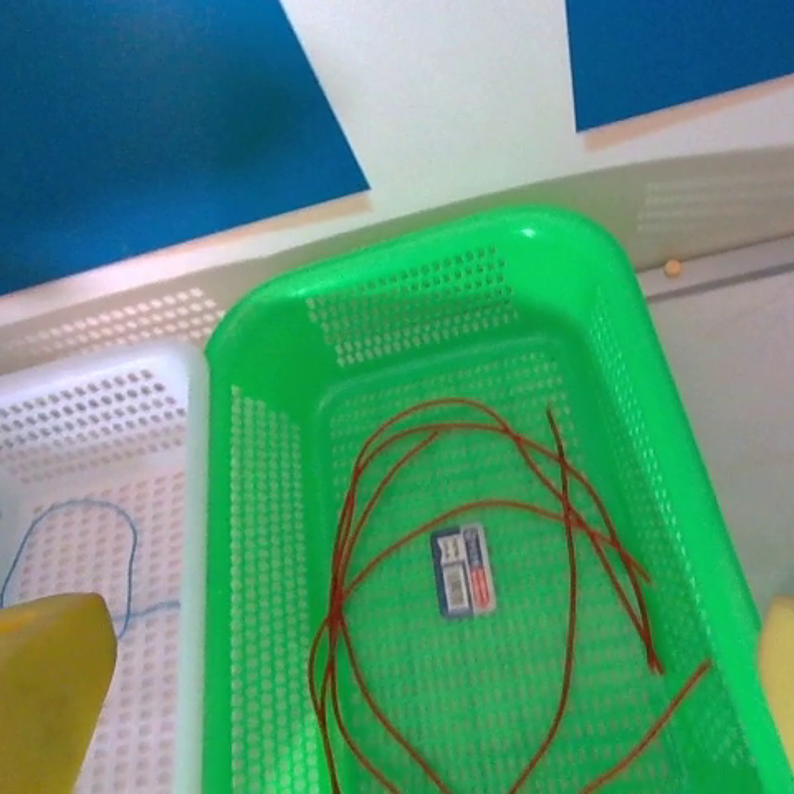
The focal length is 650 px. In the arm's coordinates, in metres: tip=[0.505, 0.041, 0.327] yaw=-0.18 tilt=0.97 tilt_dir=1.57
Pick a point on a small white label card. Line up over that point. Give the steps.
Small white label card: pixel (460, 571)
Where the gripper would land: (570, 705)
Gap right in the image: about -0.059 m
Gap up in the image: about 0.076 m
Image right, in the arm's axes = (cos(yaw), sin(yaw)) = (cos(-0.18), sin(-0.18)) = (0.984, -0.179)
Image up, in the arm's axes = (-sin(yaw), cos(yaw)) = (0.179, 0.984)
Move = gap right * image right + gap up * image up = -0.059 * (0.984, -0.179) + 0.076 * (0.179, 0.984) = (-0.044, 0.085) m
Goal = tip + move = (0.505, 0.041) + (-0.044, 0.085) = (0.461, 0.126) m
Length of the move = sqrt((-0.044)^2 + 0.085^2) = 0.096 m
Already lined up (within 0.02 m)? 0.096 >= 0.02, so no
